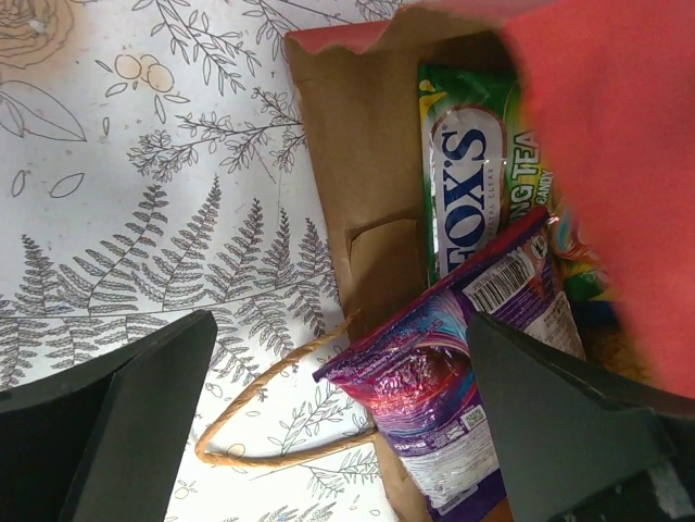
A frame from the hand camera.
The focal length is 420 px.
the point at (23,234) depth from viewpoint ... 14 cm
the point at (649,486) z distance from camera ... 6 cm
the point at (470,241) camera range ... 21 cm
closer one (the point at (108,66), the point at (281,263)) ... The point at (108,66)
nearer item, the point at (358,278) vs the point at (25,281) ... The point at (25,281)
